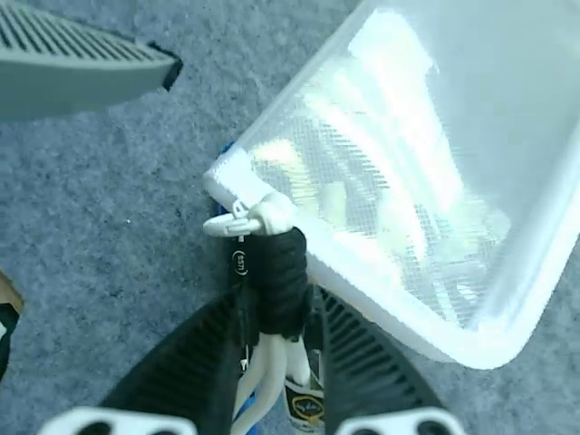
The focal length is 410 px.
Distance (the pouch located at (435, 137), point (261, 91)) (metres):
0.090
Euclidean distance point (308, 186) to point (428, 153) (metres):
0.063
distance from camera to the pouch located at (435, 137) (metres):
0.206
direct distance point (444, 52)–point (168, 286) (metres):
0.181
